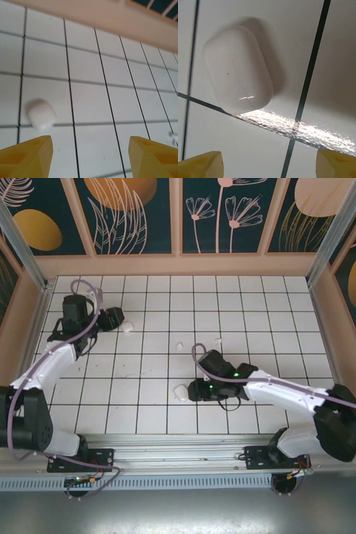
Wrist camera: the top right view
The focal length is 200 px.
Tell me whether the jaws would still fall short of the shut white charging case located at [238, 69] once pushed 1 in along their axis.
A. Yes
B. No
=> A. Yes
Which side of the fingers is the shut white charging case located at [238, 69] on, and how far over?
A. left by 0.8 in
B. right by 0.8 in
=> A. left by 0.8 in
